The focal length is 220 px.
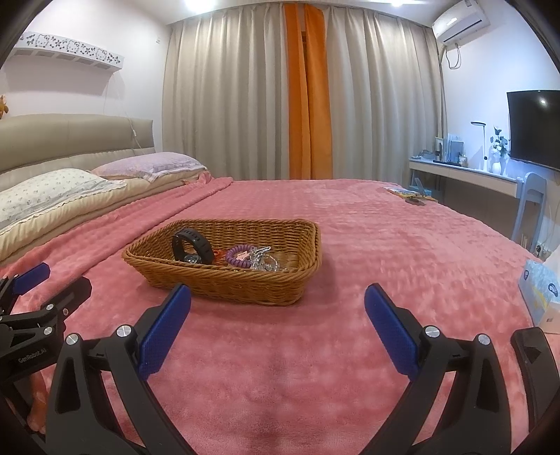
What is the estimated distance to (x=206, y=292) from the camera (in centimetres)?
26.3

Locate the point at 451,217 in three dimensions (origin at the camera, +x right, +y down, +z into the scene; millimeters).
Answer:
(615, -35, 587)

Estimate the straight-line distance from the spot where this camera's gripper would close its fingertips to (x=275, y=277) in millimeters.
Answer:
86

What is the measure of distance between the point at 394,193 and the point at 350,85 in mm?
1446

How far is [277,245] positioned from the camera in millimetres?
384

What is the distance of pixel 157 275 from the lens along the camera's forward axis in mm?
262

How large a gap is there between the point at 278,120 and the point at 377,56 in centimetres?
134.9

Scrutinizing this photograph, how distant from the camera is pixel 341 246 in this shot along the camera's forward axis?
0.41 meters

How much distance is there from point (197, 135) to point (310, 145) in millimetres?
1159

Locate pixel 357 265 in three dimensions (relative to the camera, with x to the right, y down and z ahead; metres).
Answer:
(0.128, 0.063, 0.333)

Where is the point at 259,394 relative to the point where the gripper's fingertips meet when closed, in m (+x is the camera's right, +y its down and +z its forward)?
(-0.017, 0.101, 0.008)

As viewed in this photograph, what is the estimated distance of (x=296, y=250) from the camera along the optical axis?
0.38 meters

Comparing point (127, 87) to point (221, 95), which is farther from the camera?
point (221, 95)

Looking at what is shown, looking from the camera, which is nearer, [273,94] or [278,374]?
[278,374]

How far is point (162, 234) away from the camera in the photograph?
1.181 ft

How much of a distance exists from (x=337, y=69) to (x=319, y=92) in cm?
35.1

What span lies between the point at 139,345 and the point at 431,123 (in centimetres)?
267.8

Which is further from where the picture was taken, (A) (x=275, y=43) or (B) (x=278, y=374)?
(A) (x=275, y=43)

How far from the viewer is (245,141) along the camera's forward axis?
1.96m

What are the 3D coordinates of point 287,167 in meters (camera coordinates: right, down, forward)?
(0.087, -0.574, 2.018)

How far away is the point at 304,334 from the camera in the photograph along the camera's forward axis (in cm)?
20.6

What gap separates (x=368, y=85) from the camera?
1.69 m

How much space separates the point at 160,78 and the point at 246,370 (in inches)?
105.36

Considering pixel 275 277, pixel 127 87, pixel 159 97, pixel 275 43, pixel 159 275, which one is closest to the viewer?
pixel 275 277

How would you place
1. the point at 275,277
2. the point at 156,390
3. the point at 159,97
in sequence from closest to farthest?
the point at 156,390, the point at 275,277, the point at 159,97

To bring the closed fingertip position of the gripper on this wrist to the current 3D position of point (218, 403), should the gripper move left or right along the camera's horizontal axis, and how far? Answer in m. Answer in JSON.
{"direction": "left", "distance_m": 0.049}

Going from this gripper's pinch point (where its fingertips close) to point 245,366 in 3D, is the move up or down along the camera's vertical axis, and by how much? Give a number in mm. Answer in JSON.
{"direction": "down", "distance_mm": 91}
